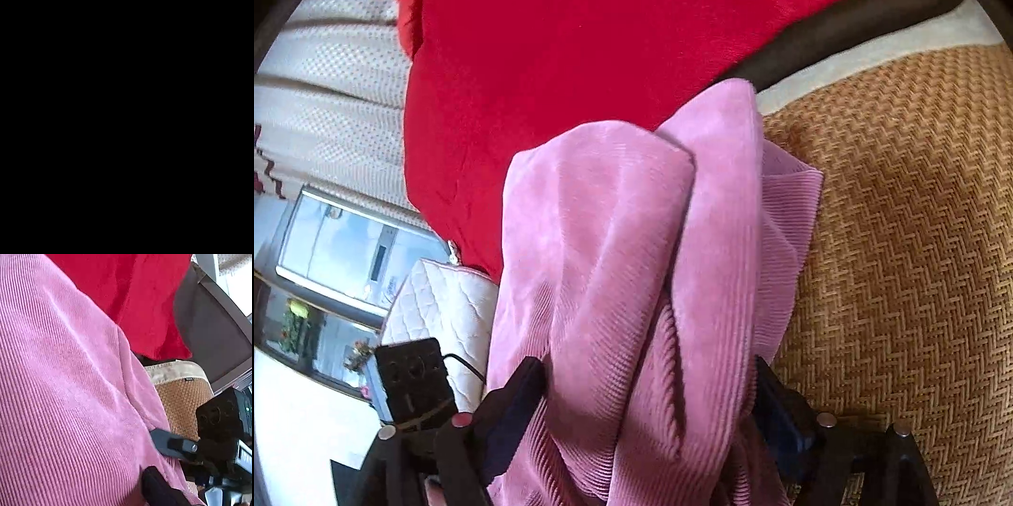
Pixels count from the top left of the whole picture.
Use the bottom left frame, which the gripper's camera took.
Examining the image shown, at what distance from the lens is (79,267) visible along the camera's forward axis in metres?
0.28

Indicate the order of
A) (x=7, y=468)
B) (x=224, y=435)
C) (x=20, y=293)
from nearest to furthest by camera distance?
(x=7, y=468), (x=20, y=293), (x=224, y=435)

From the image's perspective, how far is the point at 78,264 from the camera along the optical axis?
27.5cm

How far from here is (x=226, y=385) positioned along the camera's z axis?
2.597ft

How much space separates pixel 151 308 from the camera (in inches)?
19.43

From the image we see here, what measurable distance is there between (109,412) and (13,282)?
4.39 inches

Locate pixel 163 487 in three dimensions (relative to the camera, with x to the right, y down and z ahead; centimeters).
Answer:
(2.2, 5.2, 9.3)

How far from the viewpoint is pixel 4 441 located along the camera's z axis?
0.238ft

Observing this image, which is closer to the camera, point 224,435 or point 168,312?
point 224,435

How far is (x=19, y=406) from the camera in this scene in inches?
3.17

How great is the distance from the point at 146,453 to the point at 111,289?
29.8 centimetres

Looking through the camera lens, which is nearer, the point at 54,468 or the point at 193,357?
the point at 54,468

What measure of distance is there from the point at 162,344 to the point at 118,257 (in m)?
0.32

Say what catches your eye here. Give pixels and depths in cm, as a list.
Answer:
- dark panel [214, 337]: 83.0 cm
- pink corduroy garment [43, 383]: 9.3 cm

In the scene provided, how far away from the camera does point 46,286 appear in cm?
13.4

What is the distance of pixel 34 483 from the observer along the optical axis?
0.224 feet

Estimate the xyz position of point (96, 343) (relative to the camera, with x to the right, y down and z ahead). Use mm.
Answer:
(-24, -30, 167)

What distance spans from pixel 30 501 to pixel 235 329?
3.036ft
